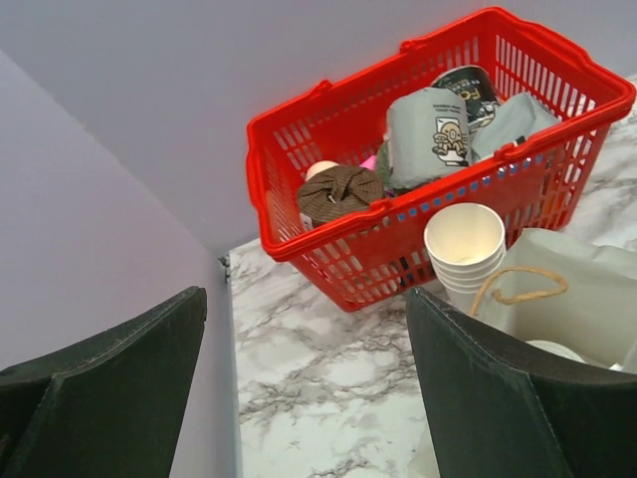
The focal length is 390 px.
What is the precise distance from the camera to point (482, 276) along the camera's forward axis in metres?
0.452

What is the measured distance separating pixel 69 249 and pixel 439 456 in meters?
0.512

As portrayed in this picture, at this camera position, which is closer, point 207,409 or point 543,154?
point 543,154

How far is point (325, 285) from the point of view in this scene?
1.838ft

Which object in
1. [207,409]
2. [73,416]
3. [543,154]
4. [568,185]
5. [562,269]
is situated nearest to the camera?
[73,416]

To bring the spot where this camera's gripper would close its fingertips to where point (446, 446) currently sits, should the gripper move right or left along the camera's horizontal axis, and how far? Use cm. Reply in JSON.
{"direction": "right", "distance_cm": 3.9}

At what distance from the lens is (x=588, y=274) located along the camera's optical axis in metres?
0.314

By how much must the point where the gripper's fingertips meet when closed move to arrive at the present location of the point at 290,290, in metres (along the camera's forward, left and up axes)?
(0.582, 0.052, -0.068)

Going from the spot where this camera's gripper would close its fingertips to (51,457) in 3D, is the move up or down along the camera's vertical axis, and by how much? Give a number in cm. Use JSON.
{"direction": "down", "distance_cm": 1.7}

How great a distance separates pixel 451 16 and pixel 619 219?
40.8 centimetres

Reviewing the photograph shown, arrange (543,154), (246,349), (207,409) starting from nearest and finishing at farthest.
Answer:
(543,154), (207,409), (246,349)

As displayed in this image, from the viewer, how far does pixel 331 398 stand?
578mm

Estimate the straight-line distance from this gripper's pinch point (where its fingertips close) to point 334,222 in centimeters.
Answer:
30.5

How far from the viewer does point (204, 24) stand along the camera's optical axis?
55.5 cm

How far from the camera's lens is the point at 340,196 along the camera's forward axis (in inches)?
19.96

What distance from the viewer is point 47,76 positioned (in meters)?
0.552

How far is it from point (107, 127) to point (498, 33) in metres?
0.638

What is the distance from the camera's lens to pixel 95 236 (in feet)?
1.751

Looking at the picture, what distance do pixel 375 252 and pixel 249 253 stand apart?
0.384 m

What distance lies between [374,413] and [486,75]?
539mm

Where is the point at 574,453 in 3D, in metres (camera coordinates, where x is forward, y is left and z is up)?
(0.055, -0.036, -0.030)

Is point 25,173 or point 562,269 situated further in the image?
point 25,173

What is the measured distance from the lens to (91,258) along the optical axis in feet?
1.669

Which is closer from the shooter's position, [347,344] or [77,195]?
[77,195]

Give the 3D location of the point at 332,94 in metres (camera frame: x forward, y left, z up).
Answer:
(0.654, -0.020, 0.251)

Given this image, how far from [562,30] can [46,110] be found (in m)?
0.830

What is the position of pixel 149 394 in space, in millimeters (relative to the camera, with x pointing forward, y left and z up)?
(97, 43, -38)
